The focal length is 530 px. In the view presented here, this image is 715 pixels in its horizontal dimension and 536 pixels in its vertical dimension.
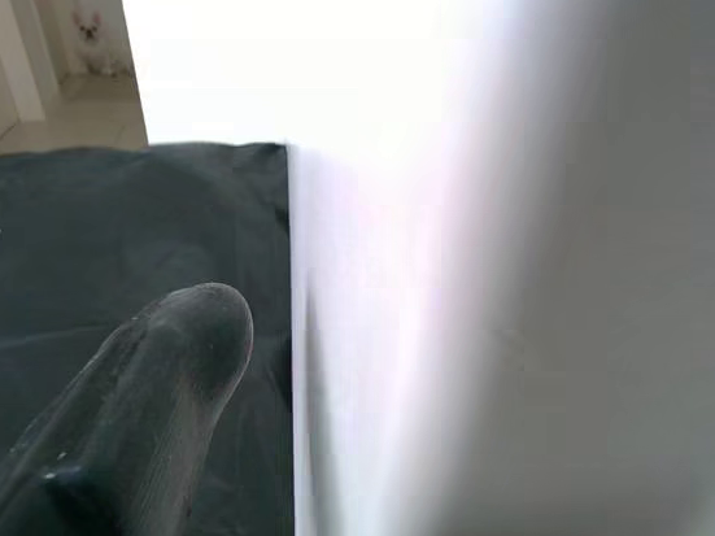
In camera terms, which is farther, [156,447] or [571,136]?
[571,136]

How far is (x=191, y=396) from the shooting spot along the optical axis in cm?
6.8

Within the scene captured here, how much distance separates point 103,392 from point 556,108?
103mm

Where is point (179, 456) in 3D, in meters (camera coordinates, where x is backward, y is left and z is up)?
(-0.066, 0.022, -0.024)

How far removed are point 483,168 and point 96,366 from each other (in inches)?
3.25

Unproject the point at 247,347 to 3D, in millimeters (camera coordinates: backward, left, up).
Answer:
(-94, 19, -14)

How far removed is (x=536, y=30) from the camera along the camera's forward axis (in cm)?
10.4

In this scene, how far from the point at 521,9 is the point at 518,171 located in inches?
1.25

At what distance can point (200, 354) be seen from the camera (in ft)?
0.25

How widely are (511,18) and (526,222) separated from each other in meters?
0.04

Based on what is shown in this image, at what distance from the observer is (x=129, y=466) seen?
61mm

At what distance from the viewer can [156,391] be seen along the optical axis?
68 mm

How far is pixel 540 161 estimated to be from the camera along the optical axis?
0.12m

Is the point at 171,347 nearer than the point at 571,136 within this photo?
Yes

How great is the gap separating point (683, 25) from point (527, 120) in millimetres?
34

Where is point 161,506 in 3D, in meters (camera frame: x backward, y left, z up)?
(-0.063, 0.023, -0.028)

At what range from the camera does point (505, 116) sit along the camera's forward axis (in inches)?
4.38

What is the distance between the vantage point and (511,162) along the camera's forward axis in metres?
0.11

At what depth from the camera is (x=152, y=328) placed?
75 mm
